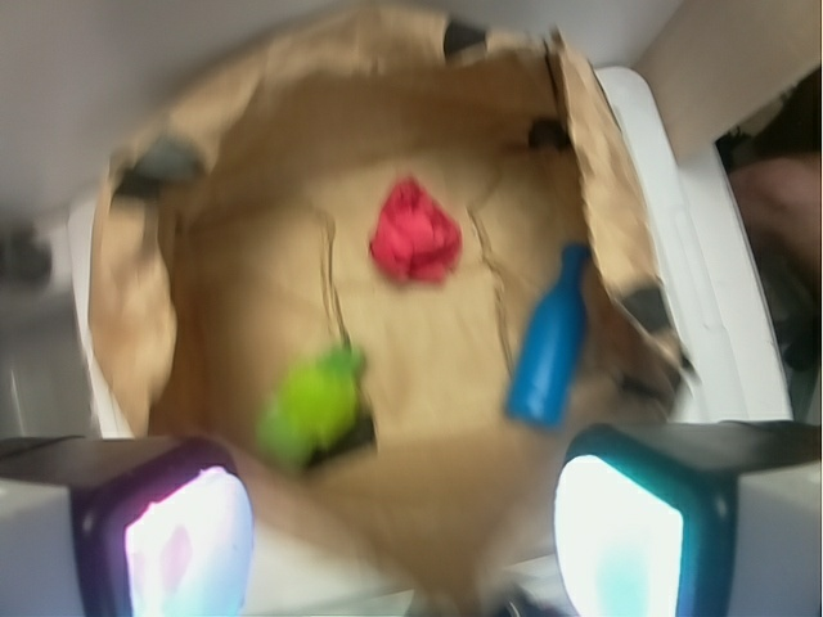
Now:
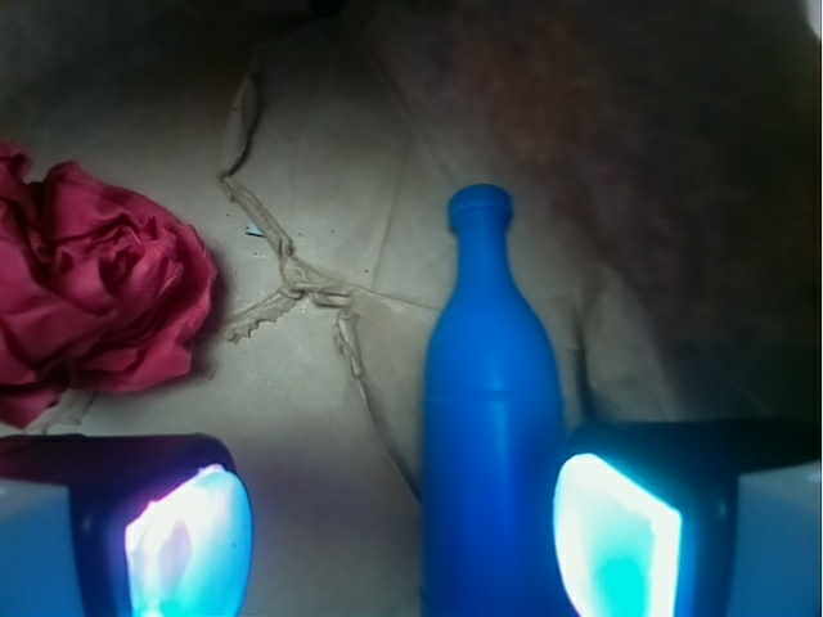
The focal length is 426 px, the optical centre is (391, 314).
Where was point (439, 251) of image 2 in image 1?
[551, 265]
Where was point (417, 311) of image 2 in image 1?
[533, 288]
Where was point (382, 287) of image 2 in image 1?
[522, 272]
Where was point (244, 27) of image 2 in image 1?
[498, 145]
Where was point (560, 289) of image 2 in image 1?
[601, 298]
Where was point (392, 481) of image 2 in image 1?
[500, 354]
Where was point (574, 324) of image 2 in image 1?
[602, 315]
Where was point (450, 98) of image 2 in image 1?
[578, 202]
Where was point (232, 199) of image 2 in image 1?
[471, 218]
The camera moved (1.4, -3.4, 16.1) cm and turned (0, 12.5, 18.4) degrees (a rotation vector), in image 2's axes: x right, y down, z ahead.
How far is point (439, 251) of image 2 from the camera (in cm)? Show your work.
Match in image 1: (551, 265)
Lens distortion: small
Corrected for the turn = (551, 265) rotated by (0, -12.5, -18.4) degrees = (431, 236)
Shift in y = 236 - 251 = -15 px
Pixels from centre = 236 - 314 = -78 px
Depth = (focal length * move down - pixels from centre * move ahead) / shift = (426 * (-3.4) - (-78) * 16.1) / (-15) = (-1448.4 - (-1255.8)) / (-15) = -192.6 / (-15) = 12.8 cm
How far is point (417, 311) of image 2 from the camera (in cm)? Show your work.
Match in image 1: (533, 288)
Lens distortion: small
Corrected for the turn = (533, 288) rotated by (0, -12.5, -18.4) degrees = (422, 262)
Shift in y = 262 - 311 = -49 px
Pixels from centre = 262 - 314 = -52 px
Depth = (focal length * move down - pixels from centre * move ahead) / shift = (426 * (-3.4) - (-52) * 16.1) / (-49) = (-1448.4 - (-837.2)) / (-49) = -611.2 / (-49) = 12.5 cm
